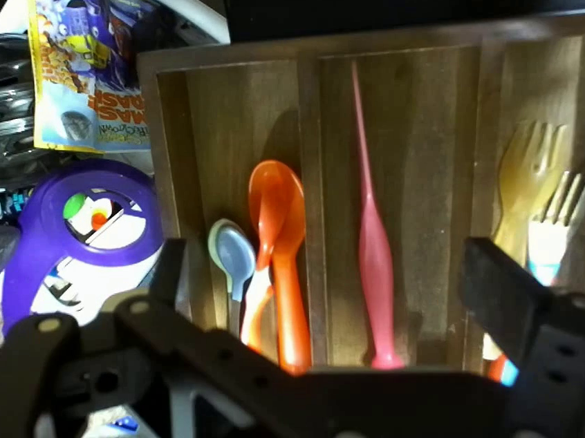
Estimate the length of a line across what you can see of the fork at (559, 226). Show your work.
Physical span ≈ 2.2 cm
Endpoints: (534, 215), (574, 233)
Span in the image = √((574 − 534)² + (233 − 215)²) = 44 px
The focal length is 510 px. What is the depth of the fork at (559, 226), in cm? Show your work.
Distance = focal length × physical span ÷ span in the image = 510 × 2.2 ÷ 44 = 25.5 cm
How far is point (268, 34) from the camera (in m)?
0.249
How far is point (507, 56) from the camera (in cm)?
22.8
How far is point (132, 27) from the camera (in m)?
0.759
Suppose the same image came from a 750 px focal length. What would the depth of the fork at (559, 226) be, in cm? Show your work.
Distance = focal length × physical span ÷ span in the image = 750 × 2.2 ÷ 44 = 37.5 cm
